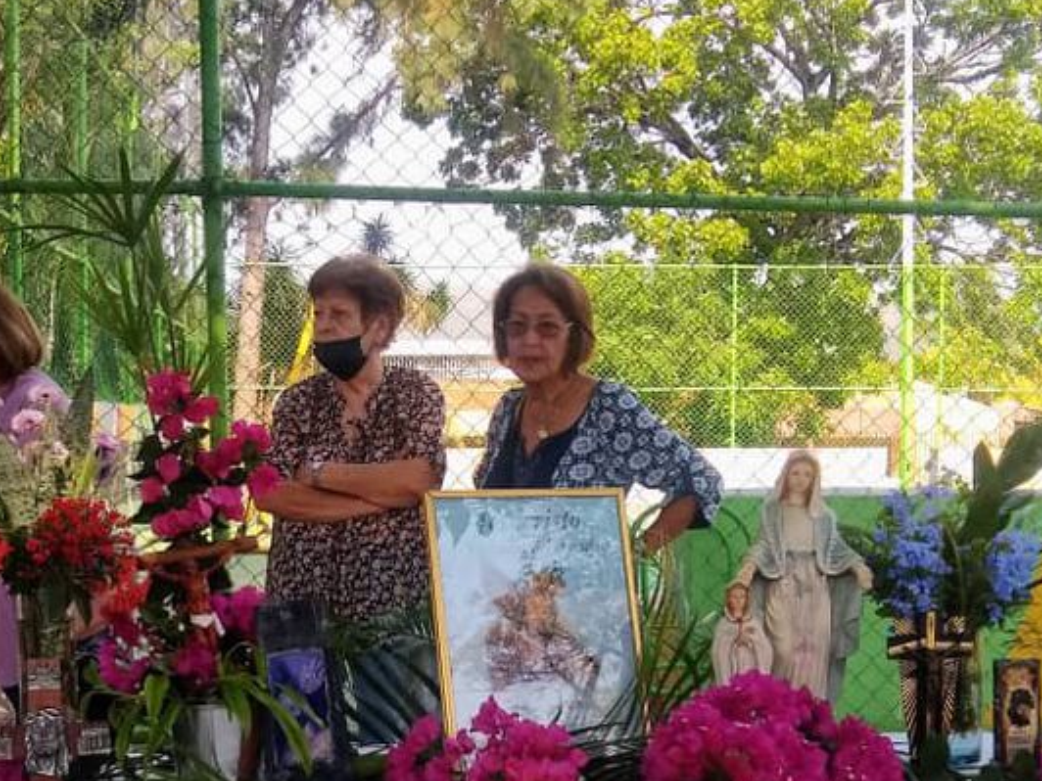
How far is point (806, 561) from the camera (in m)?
2.332
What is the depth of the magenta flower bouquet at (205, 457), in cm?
210.4
